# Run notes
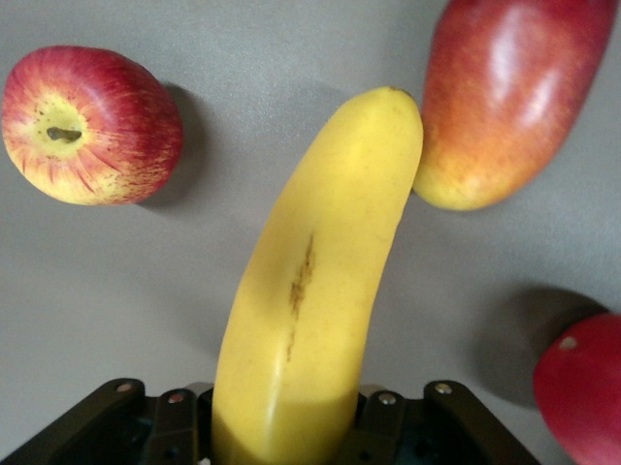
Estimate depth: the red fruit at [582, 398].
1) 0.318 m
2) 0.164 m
2) 0.164 m

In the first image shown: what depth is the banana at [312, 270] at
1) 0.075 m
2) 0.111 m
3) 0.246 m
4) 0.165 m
2) 0.111 m

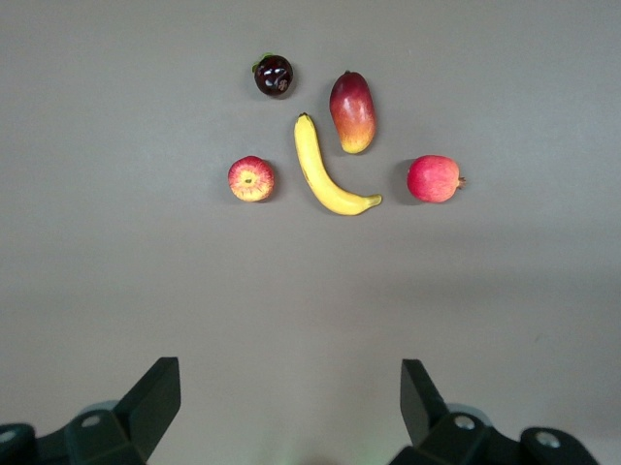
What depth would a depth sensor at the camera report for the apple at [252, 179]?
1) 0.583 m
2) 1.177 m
1) 0.583 m

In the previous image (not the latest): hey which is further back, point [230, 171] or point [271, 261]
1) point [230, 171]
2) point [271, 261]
1) point [230, 171]

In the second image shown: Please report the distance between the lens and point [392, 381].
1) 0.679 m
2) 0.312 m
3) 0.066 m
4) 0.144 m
1) 0.679 m

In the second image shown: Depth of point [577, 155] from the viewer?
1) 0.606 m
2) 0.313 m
1) 0.606 m

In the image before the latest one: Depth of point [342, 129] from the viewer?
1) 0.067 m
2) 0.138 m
2) 0.138 m

